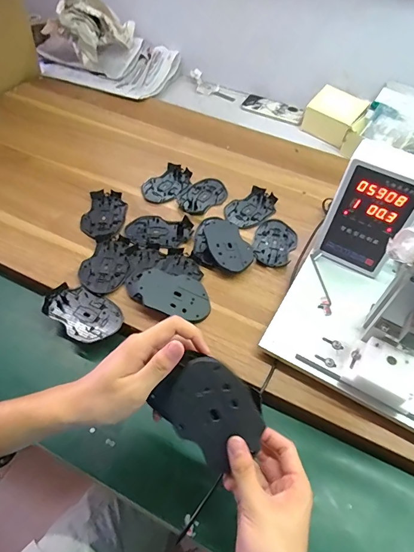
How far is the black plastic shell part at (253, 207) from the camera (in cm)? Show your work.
Edges: (230, 222), (272, 192)
Actual span ~ 9.9 cm
Span in the image = sqrt((272 - 230)**2 + (222 - 192)**2) = 52 px
Focal length ~ 360 px
Distance from the camera = focal length * actual span / span in the image = 360 * 9.9 / 52 = 68.5 cm
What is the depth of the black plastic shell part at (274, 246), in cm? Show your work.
Edges: (274, 219), (274, 268)
Actual span ~ 8.7 cm
Span in the image = 268 - 219 = 49 px
Distance from the camera = focal length * actual span / span in the image = 360 * 8.7 / 49 = 63.9 cm
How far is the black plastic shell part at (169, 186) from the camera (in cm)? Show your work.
Edges: (146, 201), (187, 168)
Actual span ~ 10.5 cm
Span in the image = sqrt((187 - 146)**2 + (201 - 168)**2) = 53 px
Distance from the camera = focal length * actual span / span in the image = 360 * 10.5 / 53 = 71.3 cm
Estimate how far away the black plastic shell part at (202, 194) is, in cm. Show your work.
Edges: (180, 209), (223, 184)
Actual span ~ 9.8 cm
Span in the image = sqrt((223 - 180)**2 + (209 - 184)**2) = 50 px
Distance from the camera = focal length * actual span / span in the image = 360 * 9.8 / 50 = 70.6 cm
